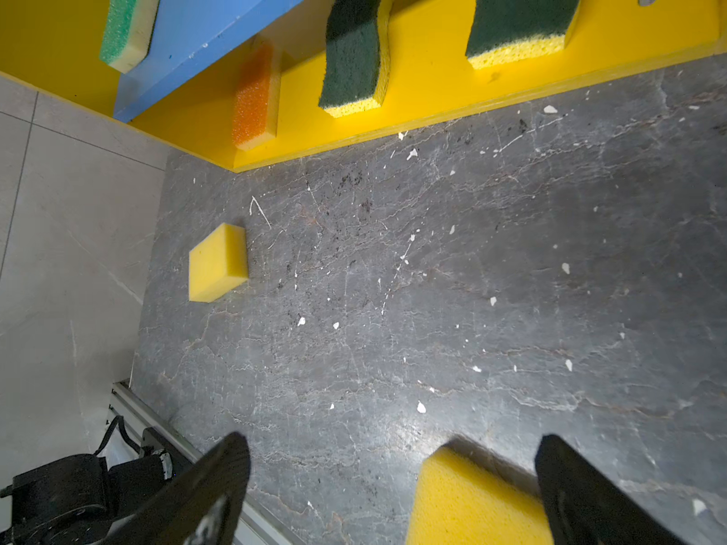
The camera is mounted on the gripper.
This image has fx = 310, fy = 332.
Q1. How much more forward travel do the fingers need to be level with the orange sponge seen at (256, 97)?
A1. Looks like 375 mm.

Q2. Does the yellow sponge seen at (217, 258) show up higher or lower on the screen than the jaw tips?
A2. The yellow sponge seen at (217, 258) is higher in the picture.

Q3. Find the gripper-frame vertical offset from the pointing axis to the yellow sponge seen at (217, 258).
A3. The gripper's vertical error to the yellow sponge seen at (217, 258), expressed in its own frame, is 74 mm down.

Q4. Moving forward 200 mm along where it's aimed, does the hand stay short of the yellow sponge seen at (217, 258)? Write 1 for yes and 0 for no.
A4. 1

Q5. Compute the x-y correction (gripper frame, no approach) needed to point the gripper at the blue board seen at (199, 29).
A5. In the gripper's own frame, pointing the fingers straight at the blue board seen at (199, 29) calls for a shift of 133 mm left and 135 mm up.

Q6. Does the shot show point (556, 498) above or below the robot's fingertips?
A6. Point (556, 498) appears below the robot's fingertips in the shot.

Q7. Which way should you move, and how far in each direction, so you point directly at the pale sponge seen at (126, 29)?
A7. Shift 225 mm left and 145 mm up.

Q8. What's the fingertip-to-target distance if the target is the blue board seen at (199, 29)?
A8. Roughly 278 mm.

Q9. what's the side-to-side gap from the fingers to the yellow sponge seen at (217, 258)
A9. Something like 222 mm left.

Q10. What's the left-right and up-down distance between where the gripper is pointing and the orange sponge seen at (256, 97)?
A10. Shift it 166 mm left and 99 mm up.

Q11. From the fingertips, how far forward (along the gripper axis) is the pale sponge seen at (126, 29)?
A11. The pale sponge seen at (126, 29) is 264 mm ahead.

